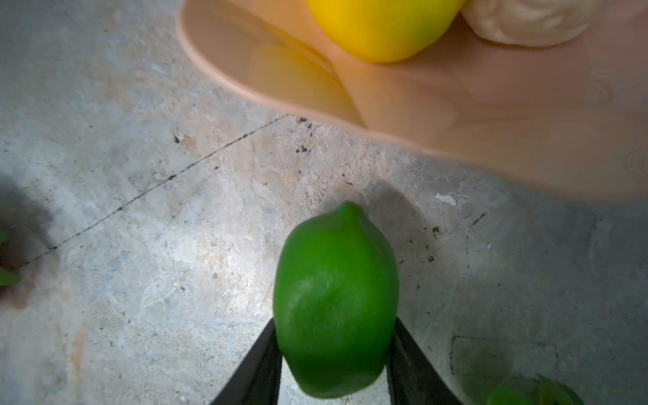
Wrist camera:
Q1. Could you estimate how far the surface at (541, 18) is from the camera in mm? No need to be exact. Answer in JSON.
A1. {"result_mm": 75}

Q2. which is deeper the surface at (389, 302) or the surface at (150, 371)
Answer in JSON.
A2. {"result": "surface at (150, 371)"}

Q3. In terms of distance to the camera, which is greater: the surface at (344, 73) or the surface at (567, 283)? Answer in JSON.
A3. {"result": "surface at (567, 283)"}

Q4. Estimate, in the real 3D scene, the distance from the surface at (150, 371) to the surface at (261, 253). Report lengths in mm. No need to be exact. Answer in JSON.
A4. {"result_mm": 85}

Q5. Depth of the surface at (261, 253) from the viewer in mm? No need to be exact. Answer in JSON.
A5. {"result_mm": 122}

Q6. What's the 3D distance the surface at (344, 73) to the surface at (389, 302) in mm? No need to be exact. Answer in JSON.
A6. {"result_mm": 78}

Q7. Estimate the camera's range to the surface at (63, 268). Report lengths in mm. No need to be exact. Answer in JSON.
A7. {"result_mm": 125}

